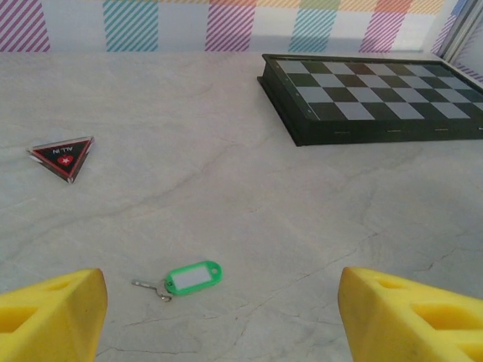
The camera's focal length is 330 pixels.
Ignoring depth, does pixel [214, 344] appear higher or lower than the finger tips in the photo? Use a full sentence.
In the photo, pixel [214, 344] appears lower than the finger tips.
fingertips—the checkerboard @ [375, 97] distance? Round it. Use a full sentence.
The gap between the jaw tips and the checkerboard @ [375, 97] is about 45 centimetres.
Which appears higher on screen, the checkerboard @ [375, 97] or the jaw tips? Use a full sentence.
In the image, the checkerboard @ [375, 97] appears higher than the jaw tips.
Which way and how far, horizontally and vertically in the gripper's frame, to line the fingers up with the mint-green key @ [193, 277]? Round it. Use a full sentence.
Aligning the claw with the mint-green key @ [193, 277] in the end effector's frame takes 2 centimetres left and 13 centimetres down.
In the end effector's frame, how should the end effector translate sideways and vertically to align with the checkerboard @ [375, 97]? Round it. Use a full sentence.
Aligning the claw with the checkerboard @ [375, 97] in the gripper frame takes 22 centimetres right and 5 centimetres down.
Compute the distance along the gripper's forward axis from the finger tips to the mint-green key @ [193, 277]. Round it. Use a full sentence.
In the gripper's forward direction, the gap from the tips to the mint-green key @ [193, 277] measures 13 centimetres.
